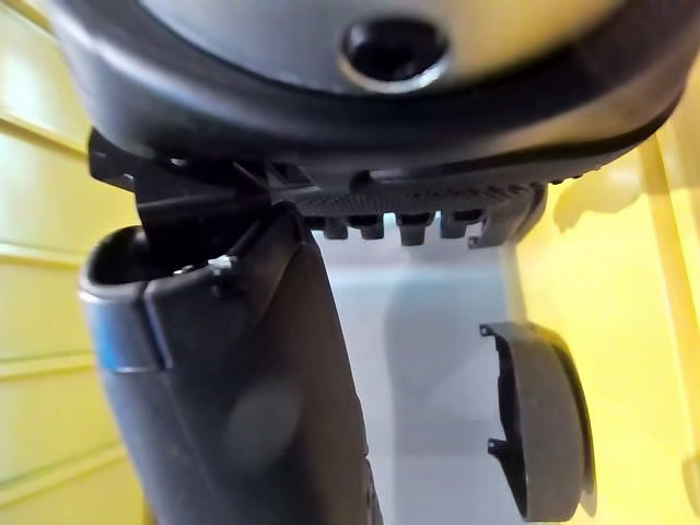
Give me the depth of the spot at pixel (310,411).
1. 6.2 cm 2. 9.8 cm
1
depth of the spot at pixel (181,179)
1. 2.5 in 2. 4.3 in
1
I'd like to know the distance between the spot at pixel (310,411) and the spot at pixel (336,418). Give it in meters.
0.011 m.
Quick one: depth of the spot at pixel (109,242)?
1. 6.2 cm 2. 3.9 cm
1
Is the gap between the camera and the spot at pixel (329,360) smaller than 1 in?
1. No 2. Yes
1
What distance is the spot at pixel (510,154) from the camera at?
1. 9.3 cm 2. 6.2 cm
2
